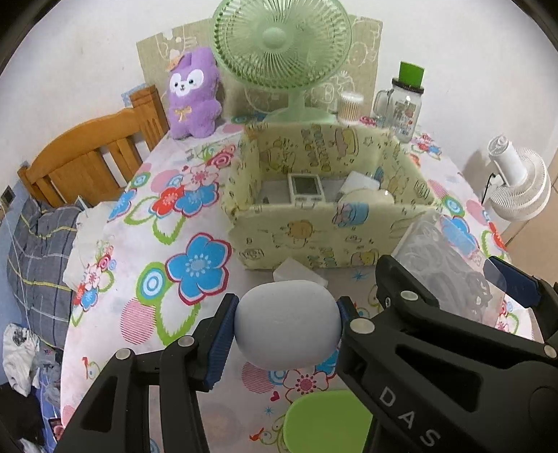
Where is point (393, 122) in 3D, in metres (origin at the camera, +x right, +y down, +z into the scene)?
(0.246, -0.231, 0.399)

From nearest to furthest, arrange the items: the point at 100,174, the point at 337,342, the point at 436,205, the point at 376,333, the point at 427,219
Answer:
the point at 376,333 → the point at 337,342 → the point at 427,219 → the point at 436,205 → the point at 100,174

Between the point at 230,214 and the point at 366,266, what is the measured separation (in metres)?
0.17

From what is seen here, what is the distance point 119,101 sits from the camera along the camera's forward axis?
1.474 ft

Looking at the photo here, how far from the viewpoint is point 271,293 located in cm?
10.6

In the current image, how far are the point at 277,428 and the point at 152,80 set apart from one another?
2.391 feet

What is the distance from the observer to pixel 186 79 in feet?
1.26

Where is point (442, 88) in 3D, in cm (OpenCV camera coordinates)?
(45.8, -41.0, 41.1)

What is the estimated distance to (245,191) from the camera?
0.22 m

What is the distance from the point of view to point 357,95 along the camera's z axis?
0.43m

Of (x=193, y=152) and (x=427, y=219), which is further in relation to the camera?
(x=193, y=152)

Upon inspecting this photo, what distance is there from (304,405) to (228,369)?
0.260 feet

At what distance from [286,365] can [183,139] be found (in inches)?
20.94

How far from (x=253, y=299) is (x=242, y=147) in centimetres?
18.0

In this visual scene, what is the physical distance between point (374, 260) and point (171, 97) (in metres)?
0.52

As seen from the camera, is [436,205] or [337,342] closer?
[337,342]

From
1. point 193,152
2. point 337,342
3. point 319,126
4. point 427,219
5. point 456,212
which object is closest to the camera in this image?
point 337,342

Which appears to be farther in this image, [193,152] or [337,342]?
[193,152]

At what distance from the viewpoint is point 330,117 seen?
46.0 cm

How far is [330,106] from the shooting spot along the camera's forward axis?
0.52 meters

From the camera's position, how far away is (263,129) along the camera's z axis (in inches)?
10.47

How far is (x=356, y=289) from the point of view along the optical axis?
22.3cm

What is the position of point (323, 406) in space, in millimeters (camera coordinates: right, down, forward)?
(39, 158, 146)
